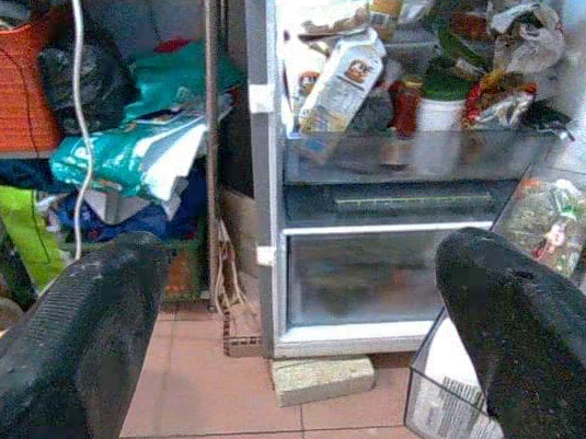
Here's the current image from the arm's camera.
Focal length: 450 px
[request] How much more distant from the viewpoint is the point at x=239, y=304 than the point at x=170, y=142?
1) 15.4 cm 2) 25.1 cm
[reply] 2
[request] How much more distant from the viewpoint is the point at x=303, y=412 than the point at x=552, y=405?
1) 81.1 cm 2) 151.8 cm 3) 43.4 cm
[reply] 1
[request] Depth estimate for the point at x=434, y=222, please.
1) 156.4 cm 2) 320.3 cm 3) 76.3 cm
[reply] 3
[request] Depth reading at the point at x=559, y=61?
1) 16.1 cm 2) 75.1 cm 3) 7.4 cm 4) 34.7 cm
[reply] 2
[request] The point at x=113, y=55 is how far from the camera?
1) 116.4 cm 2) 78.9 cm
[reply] 2
